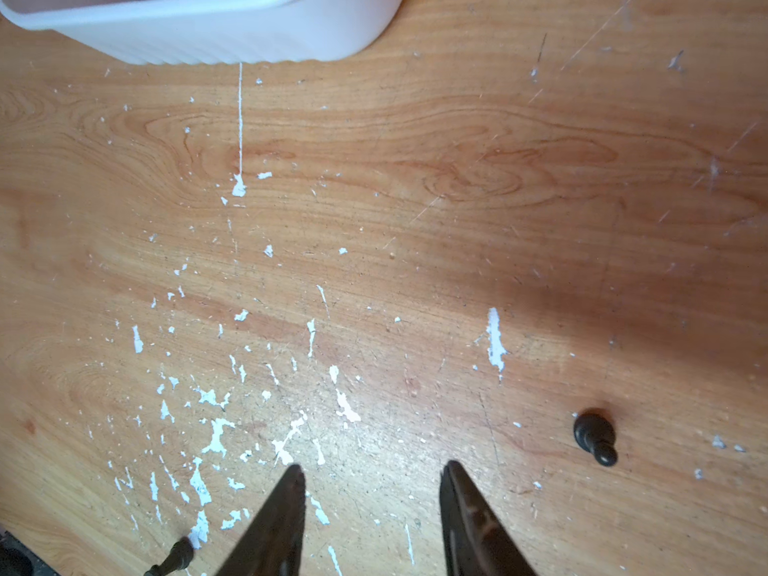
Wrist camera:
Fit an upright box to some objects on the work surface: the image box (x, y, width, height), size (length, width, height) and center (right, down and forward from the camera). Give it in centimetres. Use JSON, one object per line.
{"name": "black chess pawn", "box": [574, 412, 43, 55], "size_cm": [1.5, 1.1, 2.3], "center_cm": [8.9, 5.8, 14.2]}

